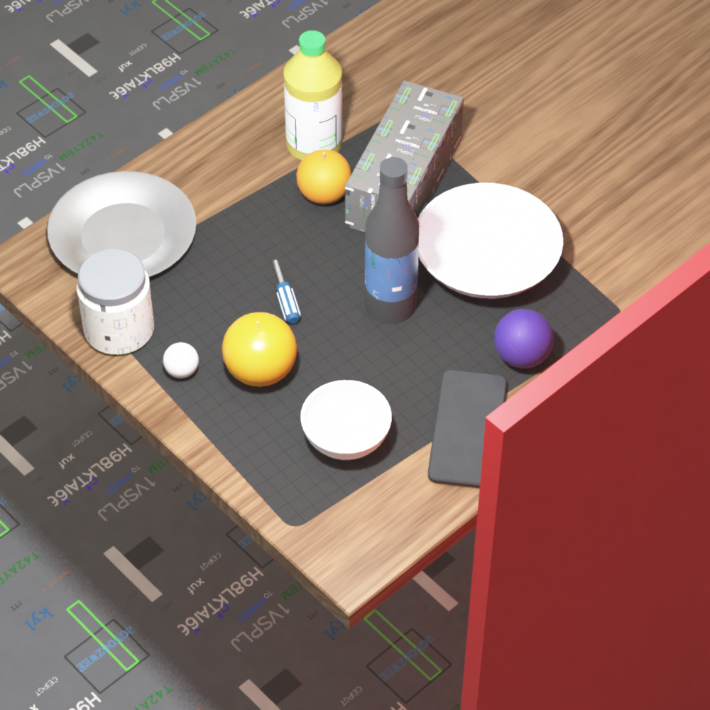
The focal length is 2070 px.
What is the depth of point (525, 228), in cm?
245.1
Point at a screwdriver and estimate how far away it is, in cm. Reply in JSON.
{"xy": [286, 297], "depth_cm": 238.1}
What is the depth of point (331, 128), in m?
2.504
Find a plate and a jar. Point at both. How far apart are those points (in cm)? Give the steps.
Plate: pixel (123, 220), depth ≈ 247.3 cm
Jar: pixel (115, 302), depth ≈ 227.7 cm
Offset across the image ≈ 10.4 cm
Depth offset = 247.3 - 227.7 = 19.6 cm
Straight-line distance = √(offset across the image² + depth offset²) = √(10.4² + 19.6²) = 22.2 cm
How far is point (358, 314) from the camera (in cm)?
238.9
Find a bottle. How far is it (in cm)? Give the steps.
Location: (391, 248)
Edges: (365, 239), (418, 241)
Size in the image = √((418 - 365)² + (241 - 239)²) = 53 px
Real size ≈ 5.9 cm
Distance = focal length × real size / size in the image = 2070 × 5.9 / 53 = 230.4 cm
